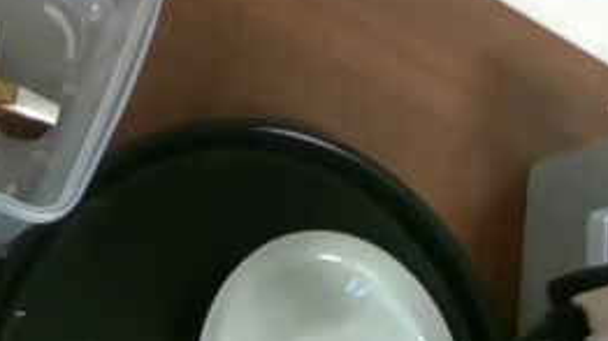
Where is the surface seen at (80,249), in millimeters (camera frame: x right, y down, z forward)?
(-129, 45, 425)

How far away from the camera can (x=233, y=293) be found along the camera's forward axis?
0.461 meters

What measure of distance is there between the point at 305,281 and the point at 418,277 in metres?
0.090

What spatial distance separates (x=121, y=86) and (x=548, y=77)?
18.22 inches

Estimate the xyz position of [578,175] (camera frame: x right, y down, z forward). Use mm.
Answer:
(207, 2, 604)

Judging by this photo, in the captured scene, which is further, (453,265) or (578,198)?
(578,198)

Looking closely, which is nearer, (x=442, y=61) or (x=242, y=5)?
(x=242, y=5)

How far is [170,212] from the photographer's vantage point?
462 millimetres

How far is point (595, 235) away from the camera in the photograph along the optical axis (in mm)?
565

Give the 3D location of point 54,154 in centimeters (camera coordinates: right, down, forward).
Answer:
(-14.1, -0.9, 41.1)

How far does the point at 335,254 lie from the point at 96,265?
0.164m

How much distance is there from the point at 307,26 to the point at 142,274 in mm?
236

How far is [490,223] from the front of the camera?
609 millimetres

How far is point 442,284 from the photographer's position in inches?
21.58

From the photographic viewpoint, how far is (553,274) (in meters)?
0.583

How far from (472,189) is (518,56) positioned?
15.2cm

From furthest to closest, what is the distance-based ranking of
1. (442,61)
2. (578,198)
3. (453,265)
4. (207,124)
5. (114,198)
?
(442,61), (578,198), (453,265), (207,124), (114,198)

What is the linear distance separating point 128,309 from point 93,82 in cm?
13.3

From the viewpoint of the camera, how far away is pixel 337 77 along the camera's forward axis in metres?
0.571

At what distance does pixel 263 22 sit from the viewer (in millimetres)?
551

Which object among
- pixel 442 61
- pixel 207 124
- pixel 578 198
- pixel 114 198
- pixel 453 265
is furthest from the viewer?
pixel 442 61

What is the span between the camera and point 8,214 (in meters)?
0.325

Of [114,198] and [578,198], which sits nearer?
[114,198]
